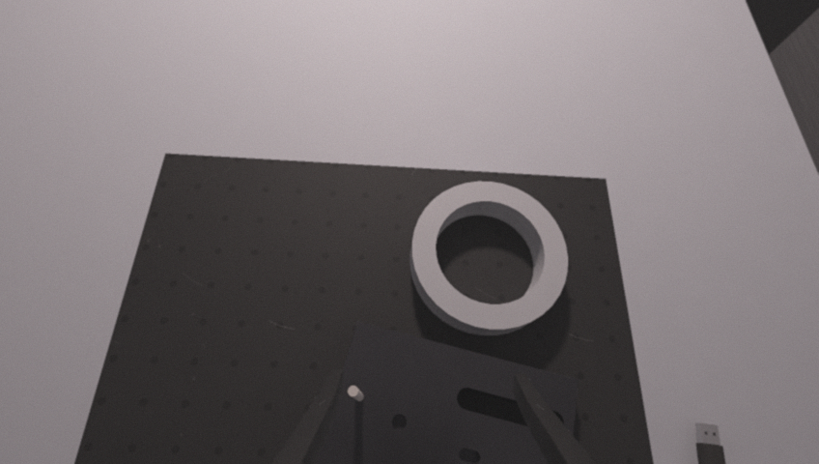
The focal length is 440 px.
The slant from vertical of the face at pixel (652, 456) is 86 deg.
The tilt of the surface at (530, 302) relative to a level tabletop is 0 deg.
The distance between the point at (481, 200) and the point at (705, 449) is 21.2 centimetres.
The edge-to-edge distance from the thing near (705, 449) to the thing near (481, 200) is 11.8 centimetres.
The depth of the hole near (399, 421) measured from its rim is 0.5 centimetres.
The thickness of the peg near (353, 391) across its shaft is 0.5 centimetres.
